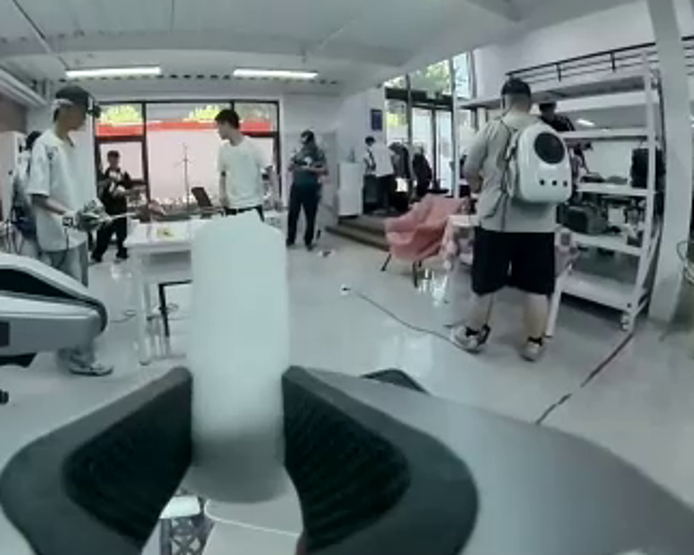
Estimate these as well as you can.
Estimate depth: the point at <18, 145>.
about 2.402 metres
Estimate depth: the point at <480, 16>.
about 2.939 metres
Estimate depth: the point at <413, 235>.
about 3.365 metres
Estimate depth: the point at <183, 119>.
about 3.856 metres
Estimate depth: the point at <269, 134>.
about 4.485 metres
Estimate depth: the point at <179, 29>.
about 2.493 metres
